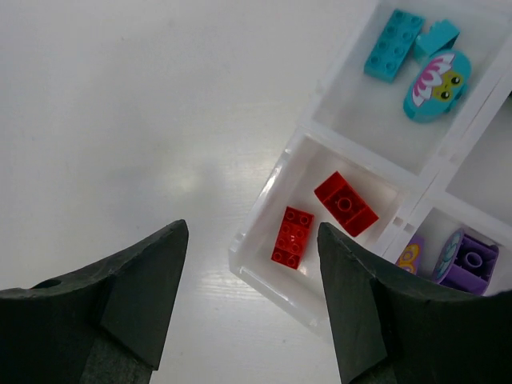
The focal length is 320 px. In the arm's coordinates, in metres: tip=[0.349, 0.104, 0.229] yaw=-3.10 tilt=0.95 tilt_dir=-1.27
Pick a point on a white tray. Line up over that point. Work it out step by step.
White tray: at (362, 131)
Where the gripper would land: (326, 212)
Gap right in the picture ≈ 0.039 m
Gap up in the picture ≈ 0.086 m
Picture right, in the arm's axes = (cos(yaw), sin(yaw)) = (cos(-3.10), sin(-3.10)) = (-0.999, -0.042)
Picture up, in the arm's axes = (-sin(yaw), cos(yaw)) = (0.042, -0.999)
Move = gap right × picture right + gap up × picture up = 0.039 × (-0.999, -0.042) + 0.086 × (0.042, -0.999) = (-0.035, -0.088) m
New position = tip + move = (0.349, 0.104) + (-0.035, -0.088) = (0.314, 0.016) m
Distance to move = √((-0.035)² + (-0.088)²) = 0.095 m
Lined up to begin with (within 0.02 m)? 0.095 ≥ 0.02, so no
